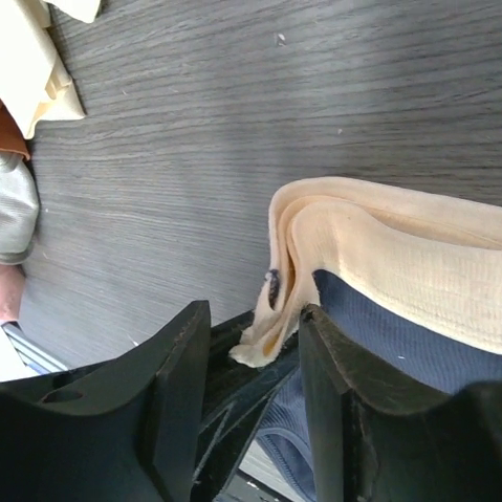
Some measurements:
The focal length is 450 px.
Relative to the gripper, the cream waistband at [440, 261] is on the right.
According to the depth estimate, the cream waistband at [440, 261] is 125 millimeters from the camera.
